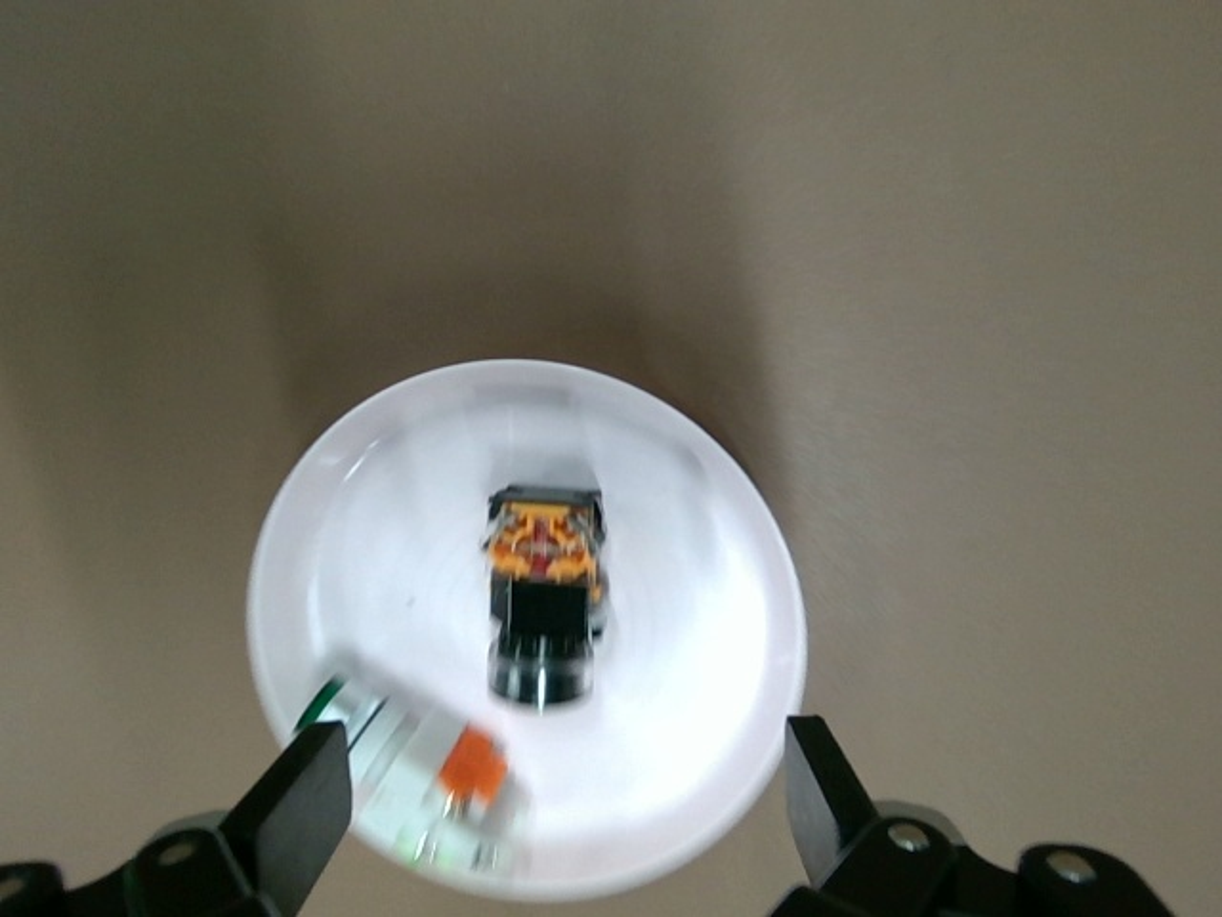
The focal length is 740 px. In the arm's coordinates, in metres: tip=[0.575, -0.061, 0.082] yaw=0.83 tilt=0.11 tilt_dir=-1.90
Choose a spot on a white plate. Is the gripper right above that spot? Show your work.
White plate: pixel (642, 772)
Spot straight below the gripper: (599, 619)
Gap right in the picture ≈ 0.011 m
Gap up in the picture ≈ -0.064 m
Picture right, in the arm's axes = (cos(yaw), sin(yaw)) = (cos(0.83), sin(0.83)) = (0.675, 0.738)
Picture up, in the arm's axes = (-sin(yaw), cos(yaw)) = (-0.738, 0.675)
Move = gap right × picture right + gap up × picture up = 0.011 × (0.675, 0.738) + (-0.064) × (-0.738, 0.675) = (0.055, -0.035) m
Target = tip + move = (0.575, -0.061) + (0.055, -0.035) = (0.630, -0.096) m
Distance to move = √(0.055² + (-0.035)²) = 0.065 m
Lined up (within 0.02 m)? 0.065 ≥ 0.02, so no
